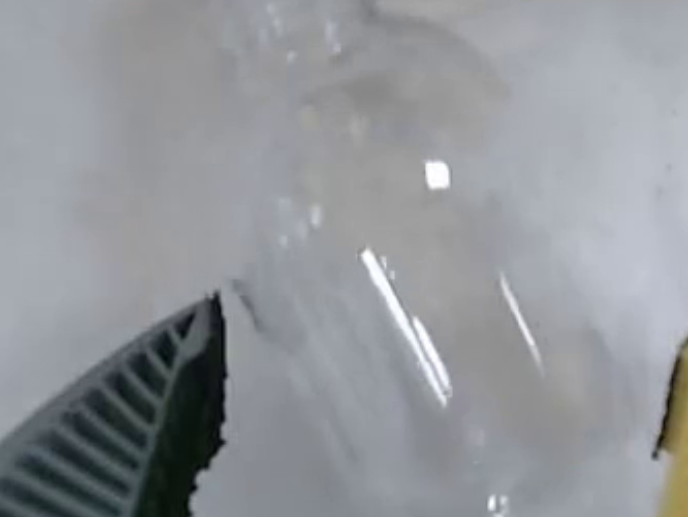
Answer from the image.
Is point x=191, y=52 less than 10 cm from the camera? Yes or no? No.
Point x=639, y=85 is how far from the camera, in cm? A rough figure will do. 14 cm.
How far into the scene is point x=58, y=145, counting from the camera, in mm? 134 mm.
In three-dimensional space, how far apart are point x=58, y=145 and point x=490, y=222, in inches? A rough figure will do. 3 in.
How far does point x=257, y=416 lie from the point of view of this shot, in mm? 156 mm.
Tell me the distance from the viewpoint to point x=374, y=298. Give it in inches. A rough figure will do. 6 in.
